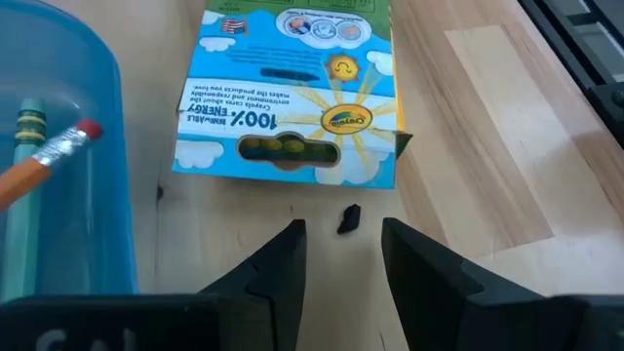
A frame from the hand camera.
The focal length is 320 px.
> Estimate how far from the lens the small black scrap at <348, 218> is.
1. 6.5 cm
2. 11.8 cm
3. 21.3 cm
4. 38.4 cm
2
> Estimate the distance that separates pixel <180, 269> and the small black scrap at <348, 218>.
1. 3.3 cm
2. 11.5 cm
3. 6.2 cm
3
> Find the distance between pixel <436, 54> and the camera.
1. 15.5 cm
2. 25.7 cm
1
